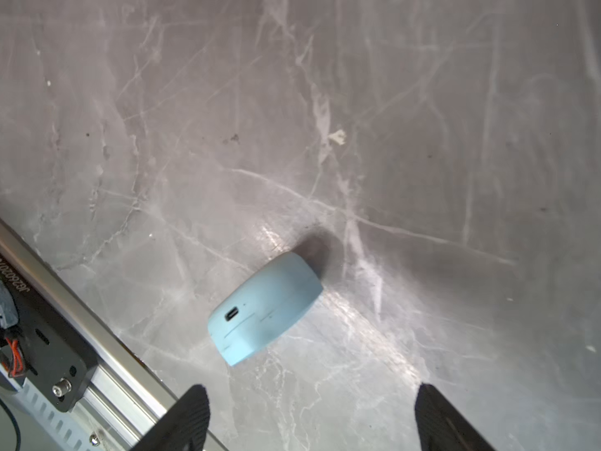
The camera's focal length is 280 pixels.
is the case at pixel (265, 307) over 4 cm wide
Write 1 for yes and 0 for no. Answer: 0
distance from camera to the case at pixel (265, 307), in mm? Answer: The case at pixel (265, 307) is at a depth of 112 mm.
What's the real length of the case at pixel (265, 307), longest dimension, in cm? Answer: The actual length of the case at pixel (265, 307) is close to 5.4 cm.
